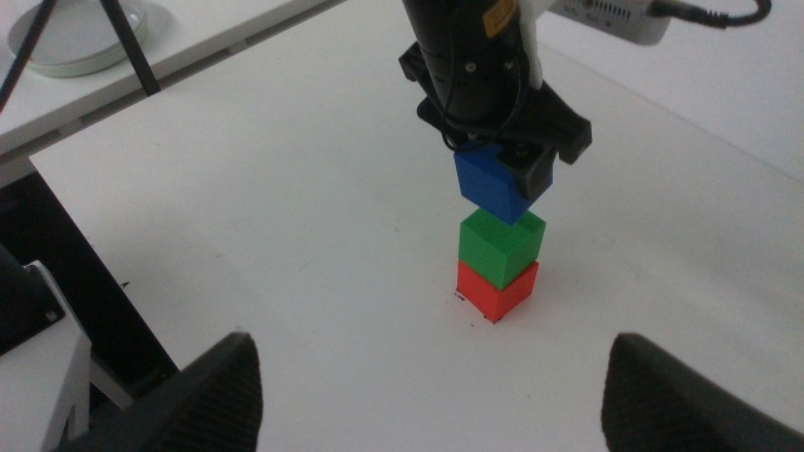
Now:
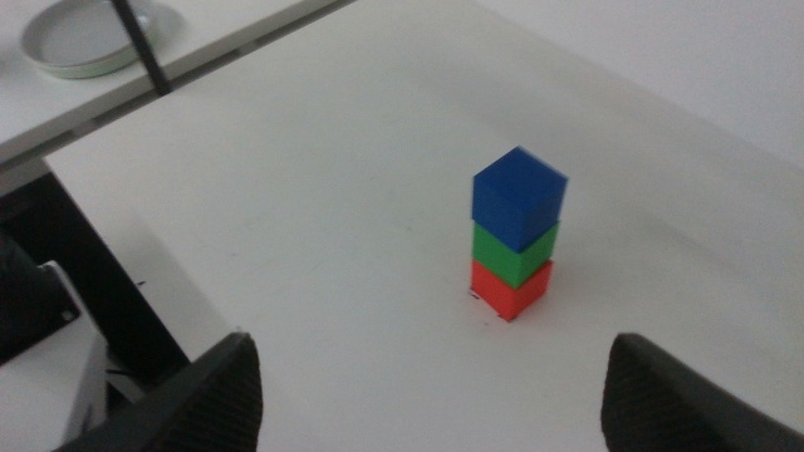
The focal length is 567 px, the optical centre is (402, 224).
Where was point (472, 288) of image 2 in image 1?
[458, 289]
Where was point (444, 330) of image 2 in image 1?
[430, 331]
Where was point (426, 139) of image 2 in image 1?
[414, 141]
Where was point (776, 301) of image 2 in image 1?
[760, 304]
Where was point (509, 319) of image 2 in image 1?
[494, 320]
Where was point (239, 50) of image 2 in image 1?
[228, 50]
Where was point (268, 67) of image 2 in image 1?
[257, 67]
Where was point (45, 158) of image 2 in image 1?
[31, 157]
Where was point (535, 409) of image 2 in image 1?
[520, 410]
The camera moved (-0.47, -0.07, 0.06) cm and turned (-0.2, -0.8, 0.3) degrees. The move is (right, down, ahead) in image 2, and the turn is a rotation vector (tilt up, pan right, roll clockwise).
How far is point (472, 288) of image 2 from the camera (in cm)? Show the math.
Match in image 1: (458, 289)
Lens distortion: small
Corrected for the turn = (458, 289) rotated by (0.2, 0.8, -0.3) degrees = (466, 287)
Parallax in x = 466 - 472 = -6 px, too small to triangulate
Depth by eye: about 53.1 cm
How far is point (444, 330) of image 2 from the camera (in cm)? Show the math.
Match in image 1: (430, 331)
Lens distortion: small
Corrected for the turn = (430, 331) rotated by (0.2, 0.8, -0.3) degrees = (438, 329)
Parallax in x = 438 - 444 = -6 px, too small to triangulate
Depth by eye: about 51.4 cm
